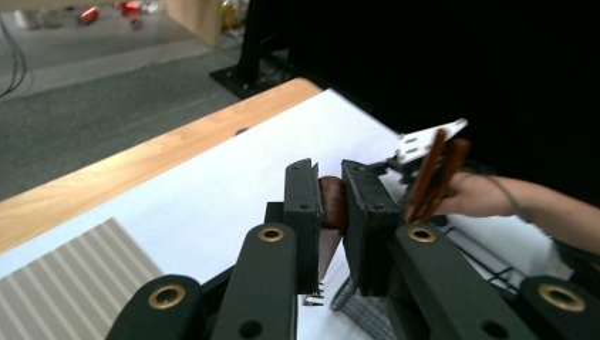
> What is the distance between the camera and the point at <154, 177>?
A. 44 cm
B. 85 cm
A
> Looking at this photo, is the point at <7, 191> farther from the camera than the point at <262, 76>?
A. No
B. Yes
A
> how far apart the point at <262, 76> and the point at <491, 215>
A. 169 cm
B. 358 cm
A
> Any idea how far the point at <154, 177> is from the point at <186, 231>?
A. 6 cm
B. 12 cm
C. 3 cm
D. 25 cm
B
